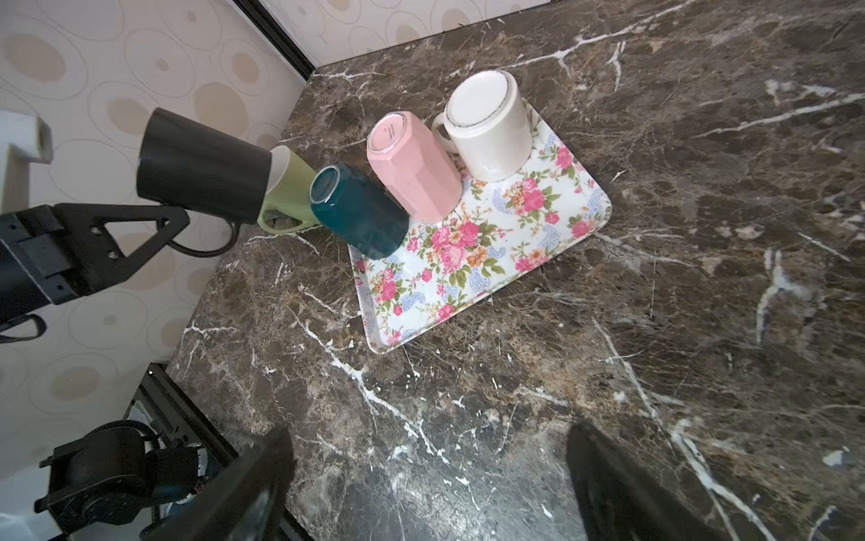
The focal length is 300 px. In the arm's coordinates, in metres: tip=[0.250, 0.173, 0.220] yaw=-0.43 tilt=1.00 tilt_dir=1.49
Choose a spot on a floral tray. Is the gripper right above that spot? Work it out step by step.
Floral tray: pixel (492, 262)
Where the gripper would land: (544, 428)
Gap right in the picture ≈ -0.030 m
Gap up in the picture ≈ 0.154 m
Picture right, in the arm's axes = (cos(yaw), sin(yaw)) = (cos(-0.43), sin(-0.43)) = (0.909, -0.417)
Picture up, in the arm's axes = (-sin(yaw), cos(yaw)) = (0.417, 0.909)
Move = gap right * picture right + gap up * picture up = -0.030 * (0.909, -0.417) + 0.154 * (0.417, 0.909) = (0.037, 0.152) m
Target = tip + move = (0.250, 0.173) + (0.037, 0.152) = (0.287, 0.325) m
Length of the move = sqrt(0.037^2 + 0.152^2) = 0.156 m
Lined up (within 0.02 m)? 0.156 >= 0.02, so no
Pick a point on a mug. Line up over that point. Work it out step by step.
Mug: pixel (201, 167)
Where the gripper would land: (544, 428)
Gap right in the picture ≈ -0.241 m
Gap up in the picture ≈ 0.207 m
Picture right, in the arm's axes = (cos(yaw), sin(yaw)) = (cos(-0.43), sin(-0.43)) = (0.909, -0.417)
Picture up, in the arm's axes = (-sin(yaw), cos(yaw)) = (0.417, 0.909)
Move = gap right * picture right + gap up * picture up = -0.241 * (0.909, -0.417) + 0.207 * (0.417, 0.909) = (-0.133, 0.289) m
Target = tip + move = (0.250, 0.173) + (-0.133, 0.289) = (0.117, 0.462) m
Length of the move = sqrt((-0.133)^2 + 0.289^2) = 0.318 m
Lined up before moving (within 0.02 m)? 0.318 >= 0.02, so no
